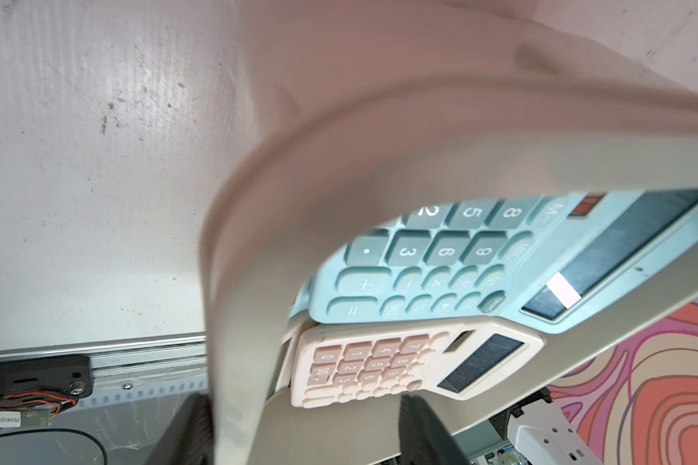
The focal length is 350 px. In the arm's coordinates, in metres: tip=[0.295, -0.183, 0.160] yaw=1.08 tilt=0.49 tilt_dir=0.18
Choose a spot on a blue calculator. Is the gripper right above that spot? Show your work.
Blue calculator: pixel (534, 261)
Where the gripper would land: (242, 112)
Gap right in the picture ~ 0.110 m
Gap up in the picture ~ -0.026 m
Picture right, in the arm's axes = (cos(yaw), sin(yaw)) = (cos(1.08), sin(1.08)) = (0.471, 0.882)
Picture up, in the arm's axes = (-sin(yaw), cos(yaw)) = (-0.882, 0.471)
Move = gap right * picture right + gap up * picture up = 0.110 * (0.471, 0.882) + (-0.026) * (-0.882, 0.471) = (0.075, 0.085) m
Goal = tip + move = (0.295, -0.183) + (0.075, 0.085) = (0.370, -0.098) m
Distance to move = sqrt(0.075**2 + 0.085**2) = 0.113 m
Lined up (within 0.02 m)? 0.113 >= 0.02, so no
